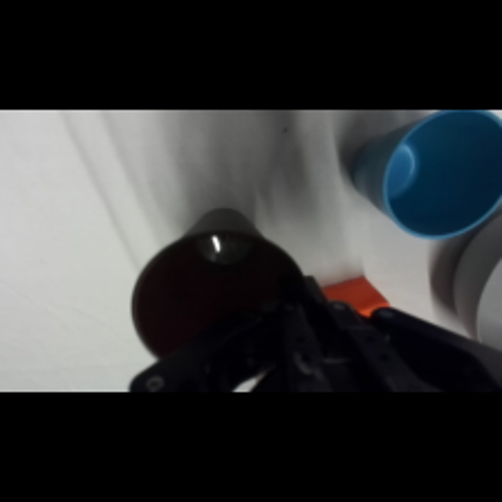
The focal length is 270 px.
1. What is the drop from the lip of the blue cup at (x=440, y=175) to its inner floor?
around 7.3 cm
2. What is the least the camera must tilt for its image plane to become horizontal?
around 18°
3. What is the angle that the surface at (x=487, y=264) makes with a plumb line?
around 14°
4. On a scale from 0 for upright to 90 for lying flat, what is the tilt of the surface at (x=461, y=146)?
around 9°
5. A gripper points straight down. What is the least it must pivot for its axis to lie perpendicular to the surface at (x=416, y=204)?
around 79°
